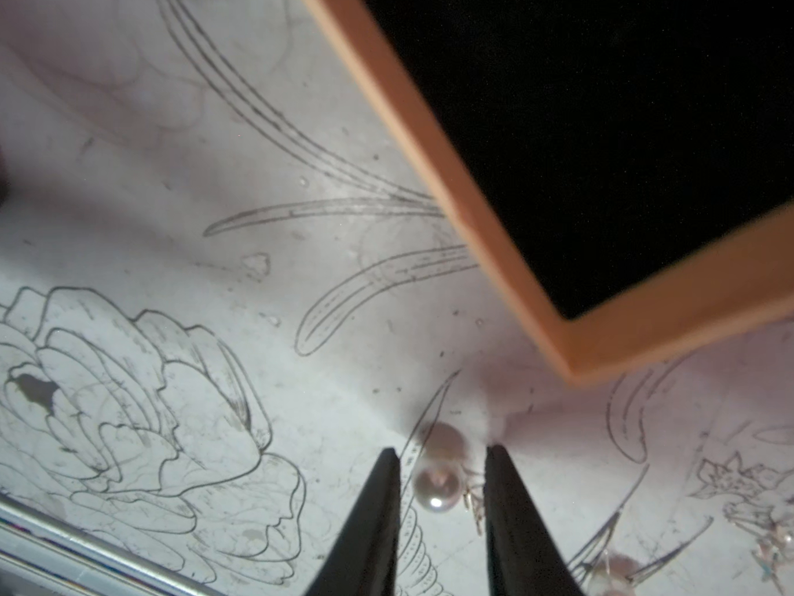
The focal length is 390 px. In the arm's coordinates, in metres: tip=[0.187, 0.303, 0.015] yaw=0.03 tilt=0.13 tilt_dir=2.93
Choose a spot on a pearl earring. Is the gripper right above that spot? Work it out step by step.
Pearl earring: pixel (436, 488)
Spot straight below the gripper: (448, 439)
Offset right in the picture ≈ -0.002 m
Offset up in the picture ≈ -0.013 m
Picture right, in the arm's axes = (cos(yaw), sin(yaw)) = (cos(0.03), sin(0.03)) = (1.000, 0.030)
Picture up, in the arm's axes = (-sin(yaw), cos(yaw)) = (-0.030, 1.000)
Move = offset right · picture right + offset up · picture up = -0.002 · (1.000, 0.030) + (-0.013) · (-0.030, 1.000) = (-0.002, -0.013) m
Target = tip + move = (0.187, 0.303) + (-0.002, -0.013) = (0.185, 0.290) m
Length of the move = √((-0.002)² + (-0.013)²) = 0.013 m
Lined up (within 0.02 m)? 0.013 < 0.02, so yes
